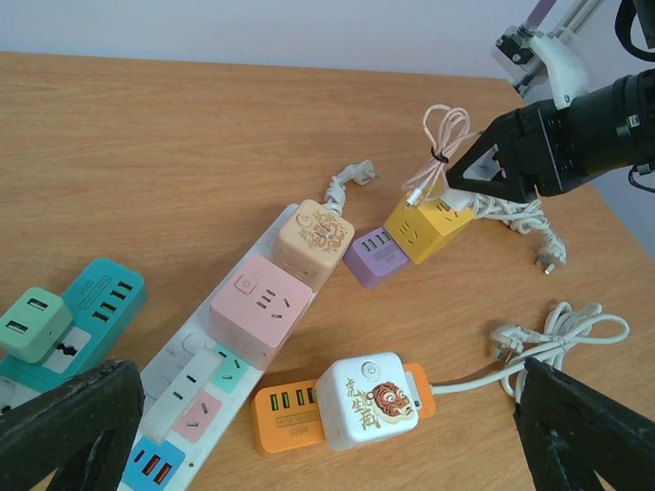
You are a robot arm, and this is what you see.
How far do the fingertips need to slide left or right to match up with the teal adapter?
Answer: Left: 0.194 m.
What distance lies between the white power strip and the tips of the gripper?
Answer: 0.262 m.
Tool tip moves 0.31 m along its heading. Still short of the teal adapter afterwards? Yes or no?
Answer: No.
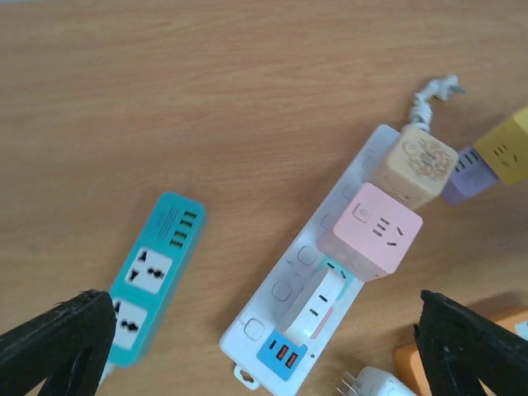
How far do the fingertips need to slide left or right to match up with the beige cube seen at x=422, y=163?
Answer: Right: 0.141 m.
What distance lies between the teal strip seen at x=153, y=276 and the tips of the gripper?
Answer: 0.227 m.
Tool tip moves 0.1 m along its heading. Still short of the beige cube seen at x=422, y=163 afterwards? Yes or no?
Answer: Yes.
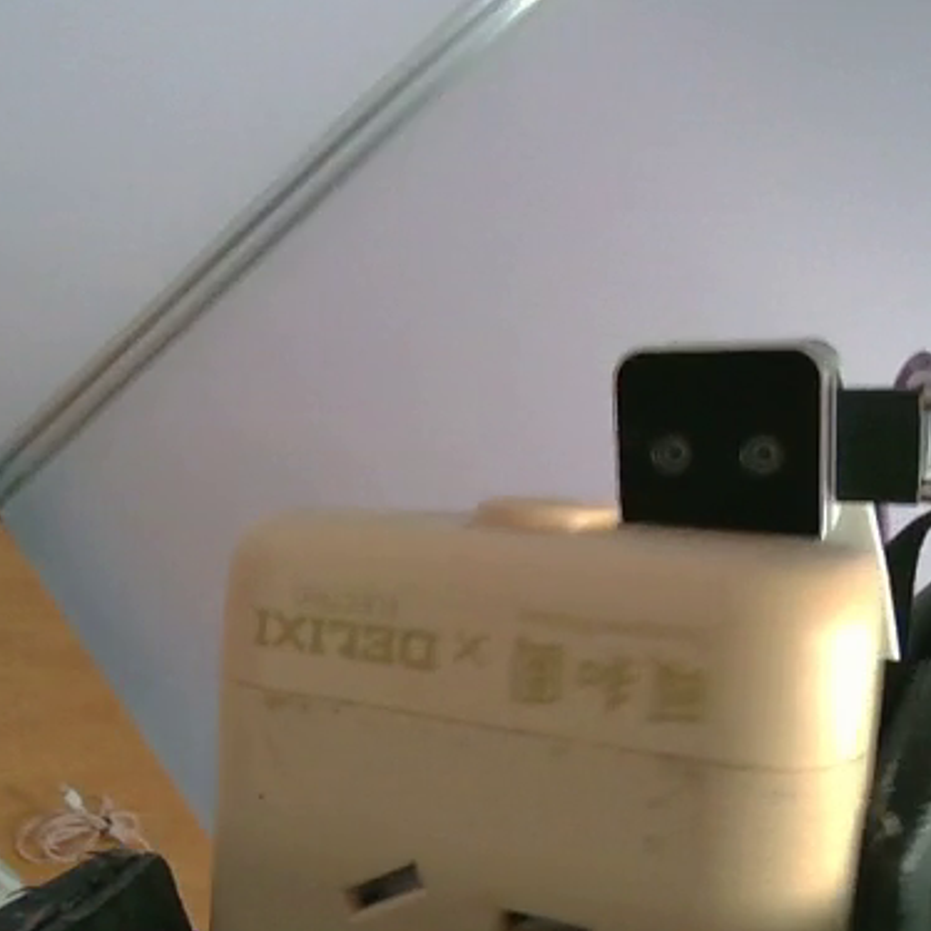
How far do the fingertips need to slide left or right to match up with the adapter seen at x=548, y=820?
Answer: Left: 0.004 m.
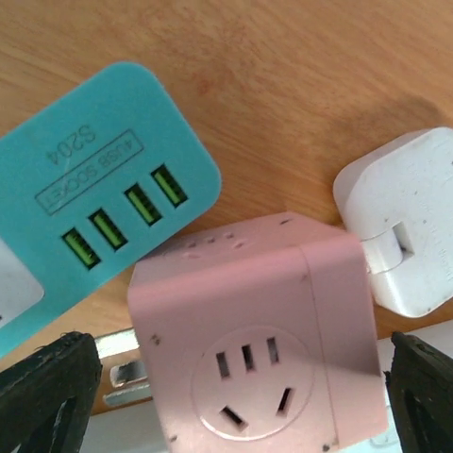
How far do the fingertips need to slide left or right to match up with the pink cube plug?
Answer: Right: 0.004 m.
